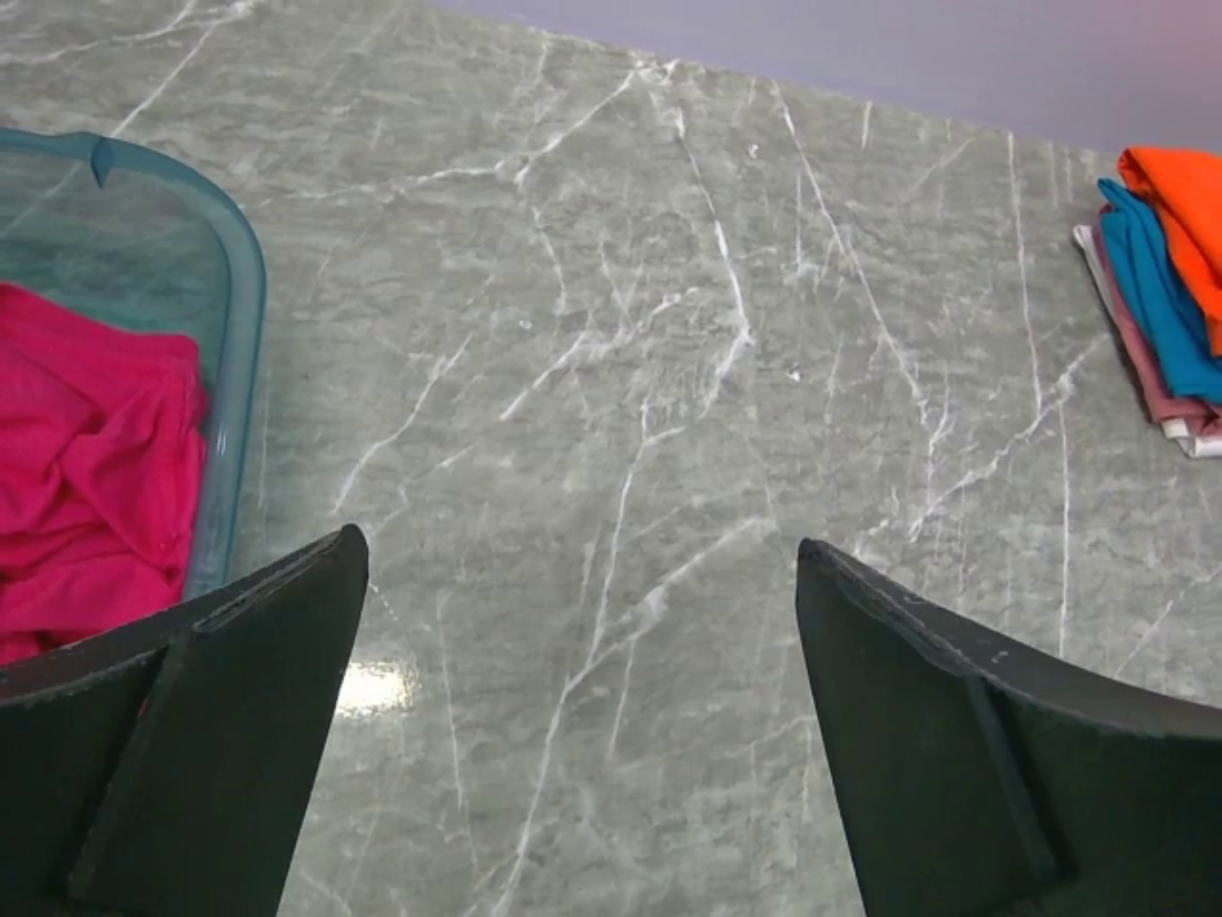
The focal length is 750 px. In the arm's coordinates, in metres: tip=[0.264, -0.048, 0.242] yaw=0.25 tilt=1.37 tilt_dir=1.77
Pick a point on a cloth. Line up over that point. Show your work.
Cloth: at (104, 405)
Where the gripper would land: (458, 722)
Error right in the picture ≈ -0.174 m
Error up in the picture ≈ 0.119 m
Picture right, in the arm's axes = (cos(yaw), sin(yaw)) = (cos(0.25), sin(0.25)) = (0.969, 0.247)
Picture up, in the arm's axes = (-sin(yaw), cos(yaw)) = (-0.247, 0.969)
Move = error right × picture right + error up × picture up = -0.174 × (0.969, 0.247) + 0.119 × (-0.247, 0.969) = (-0.198, 0.072) m
New position = tip + move = (0.264, -0.048) + (-0.198, 0.072) = (0.066, 0.024) m
Length of the move = √((-0.198)² + 0.072²) = 0.211 m
Lined up before moving (within 0.02 m)? 0.211 ≥ 0.02, so no
